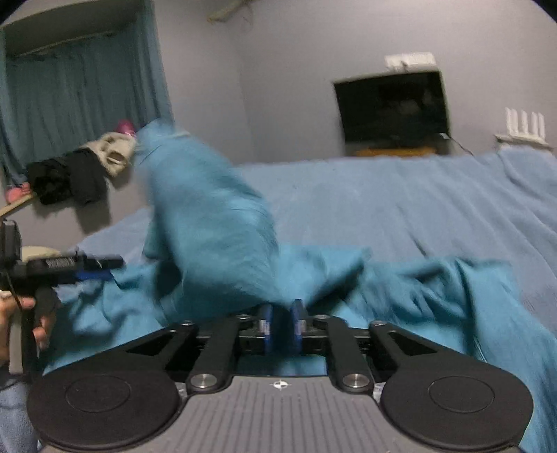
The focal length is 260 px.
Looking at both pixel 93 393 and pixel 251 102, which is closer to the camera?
pixel 93 393

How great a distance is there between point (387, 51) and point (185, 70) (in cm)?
172.3

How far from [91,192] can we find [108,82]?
42.58 inches

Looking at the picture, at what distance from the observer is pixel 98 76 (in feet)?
4.801

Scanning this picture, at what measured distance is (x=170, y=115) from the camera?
1869 mm

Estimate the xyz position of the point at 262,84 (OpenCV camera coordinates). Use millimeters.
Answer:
(-170, -1444, 2057)

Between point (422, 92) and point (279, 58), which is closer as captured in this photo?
point (422, 92)

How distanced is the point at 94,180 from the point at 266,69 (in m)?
1.696

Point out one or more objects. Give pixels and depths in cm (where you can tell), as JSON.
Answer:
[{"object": "shelf", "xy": [17, 205]}, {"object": "large teal garment", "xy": [400, 289]}, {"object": "dark TV screen", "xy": [393, 108], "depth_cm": 136.6}, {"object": "bed", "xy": [400, 202], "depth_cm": 45.6}]

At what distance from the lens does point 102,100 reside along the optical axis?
5.075 ft

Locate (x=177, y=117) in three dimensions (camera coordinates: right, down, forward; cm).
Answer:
(-88.4, -106.0, 190.4)

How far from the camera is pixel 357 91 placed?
144.7 cm

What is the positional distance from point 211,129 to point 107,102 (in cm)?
101.3

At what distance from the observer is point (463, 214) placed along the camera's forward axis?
13.96 inches

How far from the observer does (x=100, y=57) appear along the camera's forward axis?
1.420m

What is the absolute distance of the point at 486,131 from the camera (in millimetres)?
1114

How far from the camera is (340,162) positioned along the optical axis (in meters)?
0.869

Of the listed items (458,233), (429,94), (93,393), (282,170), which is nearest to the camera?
(93,393)
